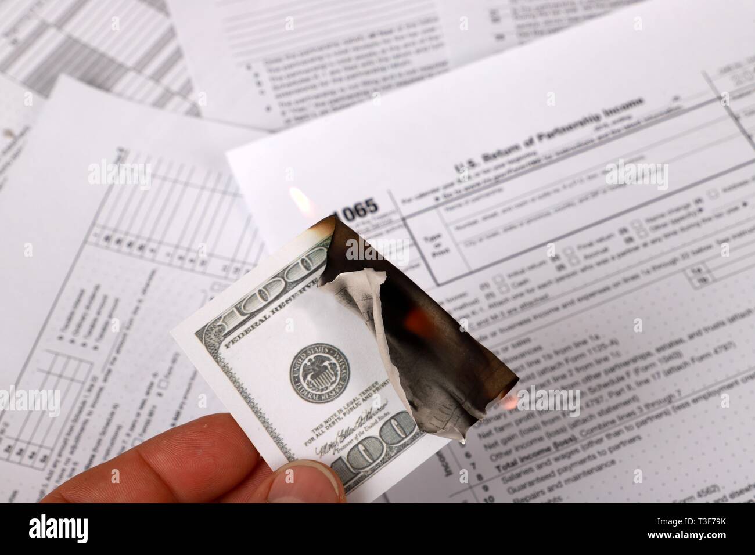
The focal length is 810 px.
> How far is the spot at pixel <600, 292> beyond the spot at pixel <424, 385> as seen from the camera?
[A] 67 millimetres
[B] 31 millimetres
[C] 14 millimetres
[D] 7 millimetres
[A] 67 millimetres
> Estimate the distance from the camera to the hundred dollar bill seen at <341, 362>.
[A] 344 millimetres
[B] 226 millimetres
[B] 226 millimetres
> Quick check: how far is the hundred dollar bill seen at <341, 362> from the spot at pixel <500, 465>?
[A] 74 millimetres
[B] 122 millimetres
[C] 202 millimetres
[A] 74 millimetres
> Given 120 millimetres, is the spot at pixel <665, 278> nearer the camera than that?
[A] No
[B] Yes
[A] No
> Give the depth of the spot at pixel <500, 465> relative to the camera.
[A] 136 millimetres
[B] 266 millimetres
[B] 266 millimetres
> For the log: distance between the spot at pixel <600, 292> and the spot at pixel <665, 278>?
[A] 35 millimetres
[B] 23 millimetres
[B] 23 millimetres
